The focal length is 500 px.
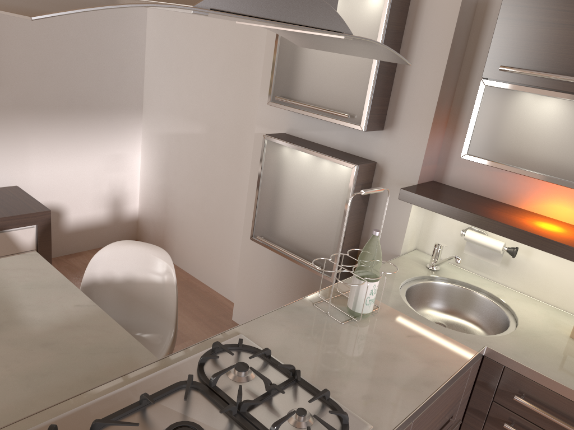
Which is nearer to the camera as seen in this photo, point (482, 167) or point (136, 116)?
point (482, 167)

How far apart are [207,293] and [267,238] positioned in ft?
3.49

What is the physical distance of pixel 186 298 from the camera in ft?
11.3

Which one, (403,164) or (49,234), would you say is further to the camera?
(49,234)

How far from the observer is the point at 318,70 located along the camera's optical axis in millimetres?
2281

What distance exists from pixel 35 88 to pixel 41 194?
0.73 m

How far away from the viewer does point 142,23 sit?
3.61 meters

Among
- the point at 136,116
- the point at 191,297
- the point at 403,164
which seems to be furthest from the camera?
the point at 136,116

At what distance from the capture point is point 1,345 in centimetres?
156

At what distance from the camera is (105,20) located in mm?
3404

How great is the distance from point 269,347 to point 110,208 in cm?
280

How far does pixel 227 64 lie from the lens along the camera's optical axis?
3128mm

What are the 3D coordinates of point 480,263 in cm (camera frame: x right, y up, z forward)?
(87, -22, 223)

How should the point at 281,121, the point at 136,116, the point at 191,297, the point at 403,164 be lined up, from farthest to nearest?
the point at 136,116 > the point at 191,297 > the point at 281,121 > the point at 403,164

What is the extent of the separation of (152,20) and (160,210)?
1.40 metres

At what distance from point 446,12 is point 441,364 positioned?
1.37 m

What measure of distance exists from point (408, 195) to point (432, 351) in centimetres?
71

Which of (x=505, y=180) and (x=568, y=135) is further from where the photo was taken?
(x=505, y=180)

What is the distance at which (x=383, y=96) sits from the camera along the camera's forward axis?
2184 mm

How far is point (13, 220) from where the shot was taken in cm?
286

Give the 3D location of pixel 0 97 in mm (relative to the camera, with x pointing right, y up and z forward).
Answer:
(-1781, 730, 3088)

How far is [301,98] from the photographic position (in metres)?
2.37

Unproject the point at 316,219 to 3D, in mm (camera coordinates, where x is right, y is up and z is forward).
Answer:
(146, -21, 2427)
